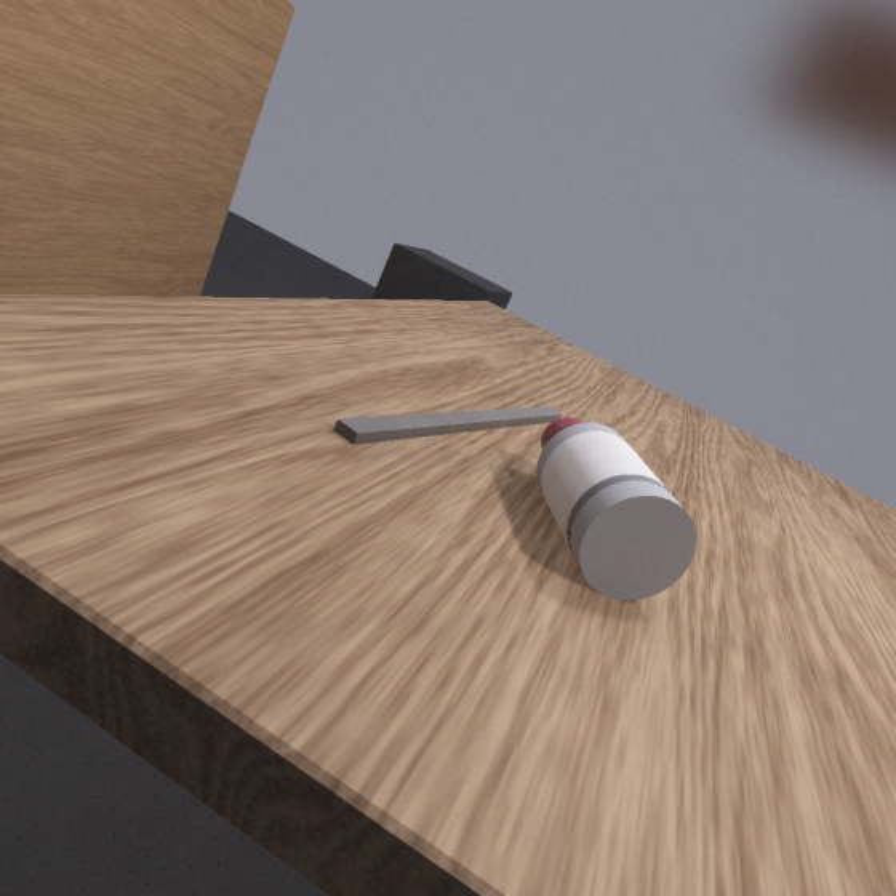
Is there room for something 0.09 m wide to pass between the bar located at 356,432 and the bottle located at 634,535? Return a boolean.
False
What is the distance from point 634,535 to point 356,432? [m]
0.14 m.
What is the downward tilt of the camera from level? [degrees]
18 deg.
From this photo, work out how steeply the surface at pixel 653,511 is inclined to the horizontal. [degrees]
90 deg.
